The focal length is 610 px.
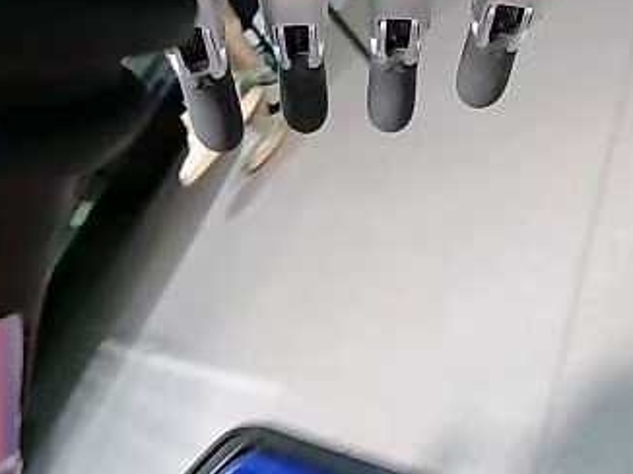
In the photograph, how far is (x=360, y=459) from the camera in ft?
0.745

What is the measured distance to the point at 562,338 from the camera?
549 mm

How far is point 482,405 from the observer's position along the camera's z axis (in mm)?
572

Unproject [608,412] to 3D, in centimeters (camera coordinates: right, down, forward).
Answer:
(23.9, 14.4, 48.2)

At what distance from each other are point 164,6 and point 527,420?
0.545 metres

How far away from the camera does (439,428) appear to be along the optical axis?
594 mm

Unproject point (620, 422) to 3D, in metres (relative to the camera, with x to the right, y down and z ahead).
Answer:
(0.244, 0.149, 0.471)

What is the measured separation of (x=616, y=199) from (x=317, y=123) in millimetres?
494

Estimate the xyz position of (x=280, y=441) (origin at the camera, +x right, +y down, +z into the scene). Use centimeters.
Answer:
(-1.6, 8.9, 26.1)

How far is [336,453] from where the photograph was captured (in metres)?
0.235

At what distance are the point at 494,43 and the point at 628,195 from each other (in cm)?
49.6

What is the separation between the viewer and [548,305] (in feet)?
1.900

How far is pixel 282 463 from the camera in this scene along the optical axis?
0.252 metres

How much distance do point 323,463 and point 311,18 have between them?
163 mm

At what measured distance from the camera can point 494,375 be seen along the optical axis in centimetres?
58.1

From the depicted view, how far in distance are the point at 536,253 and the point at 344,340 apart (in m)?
0.271

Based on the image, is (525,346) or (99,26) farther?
(525,346)

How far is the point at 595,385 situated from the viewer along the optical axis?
0.503 meters

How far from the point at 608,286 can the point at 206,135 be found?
0.479m
